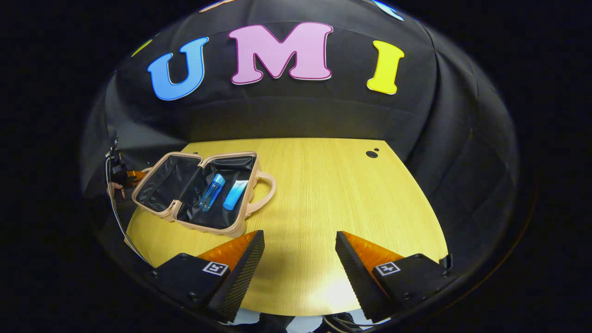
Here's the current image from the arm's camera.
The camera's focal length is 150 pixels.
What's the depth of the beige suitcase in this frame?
It's about 32.0 centimeters away.
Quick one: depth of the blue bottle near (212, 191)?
42.8 centimeters.
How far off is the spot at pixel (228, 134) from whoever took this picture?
It's 64.9 centimeters away.
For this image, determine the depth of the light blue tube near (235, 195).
Somewhere near 41.3 centimeters.
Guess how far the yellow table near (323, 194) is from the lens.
Looks like 44.7 centimeters.
